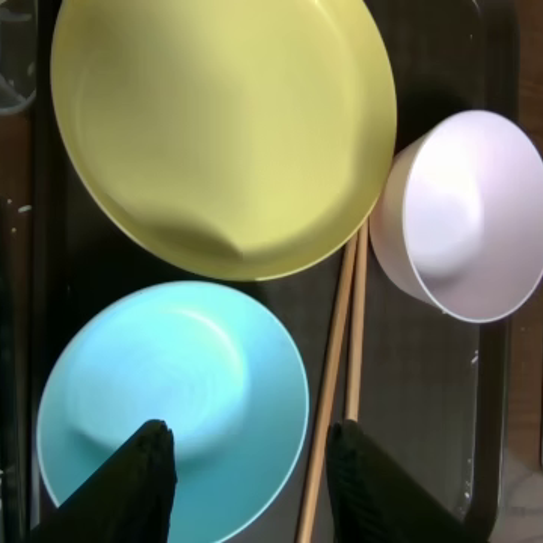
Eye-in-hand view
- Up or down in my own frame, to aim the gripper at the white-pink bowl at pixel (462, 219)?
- To aim directly at the white-pink bowl at pixel (462, 219), the end effector must shift, in its own frame, down.
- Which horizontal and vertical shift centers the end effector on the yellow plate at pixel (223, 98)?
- Move 12 mm to the left and 41 mm up to align with the yellow plate.
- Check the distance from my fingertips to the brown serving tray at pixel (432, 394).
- The gap is 266 mm.
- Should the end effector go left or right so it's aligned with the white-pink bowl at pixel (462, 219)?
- Looks like right.
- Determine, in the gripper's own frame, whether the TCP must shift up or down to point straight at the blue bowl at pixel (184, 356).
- In the gripper's frame, the vertical direction toward the blue bowl at pixel (184, 356) is down.
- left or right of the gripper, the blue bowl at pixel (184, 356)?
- Left, judging by the image.
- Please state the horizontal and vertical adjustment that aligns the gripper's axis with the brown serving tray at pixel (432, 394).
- The in-plane displacement from the gripper axis to the brown serving tray at pixel (432, 394) amounts to 124 mm to the right and 144 mm down.
